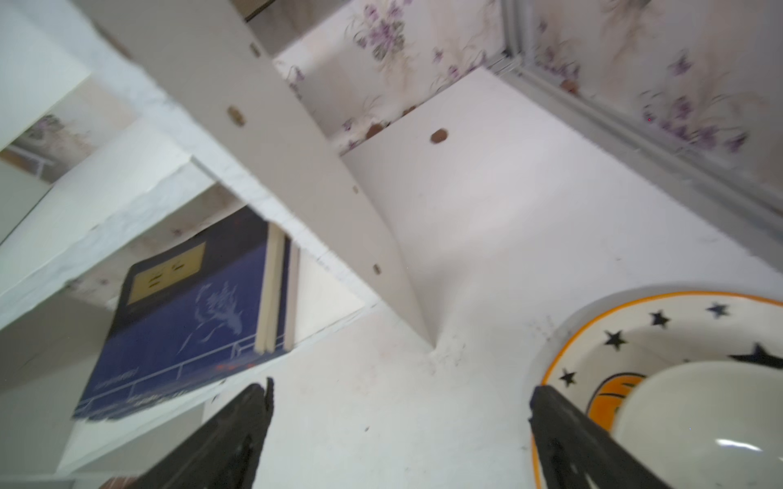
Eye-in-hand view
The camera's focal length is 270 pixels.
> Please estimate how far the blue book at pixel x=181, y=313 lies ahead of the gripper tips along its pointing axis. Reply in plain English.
Approximately 0.11 metres.
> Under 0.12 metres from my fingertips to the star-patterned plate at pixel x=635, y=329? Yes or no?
No
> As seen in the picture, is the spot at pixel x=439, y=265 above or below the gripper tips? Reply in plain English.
In the picture, the spot at pixel x=439, y=265 is above the gripper tips.
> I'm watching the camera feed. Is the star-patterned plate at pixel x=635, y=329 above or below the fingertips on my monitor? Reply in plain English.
The star-patterned plate at pixel x=635, y=329 appears above the fingertips in the photo.
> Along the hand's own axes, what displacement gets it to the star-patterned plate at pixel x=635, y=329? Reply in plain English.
The gripper should go 0.18 metres to the right, 0.06 metres down and 0.10 metres forward.
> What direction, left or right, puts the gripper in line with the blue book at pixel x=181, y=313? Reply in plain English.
Hmm, left.
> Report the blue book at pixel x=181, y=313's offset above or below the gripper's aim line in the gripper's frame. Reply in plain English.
In the gripper's frame, the vertical correction needed to align with the blue book at pixel x=181, y=313 is 0.06 metres down.
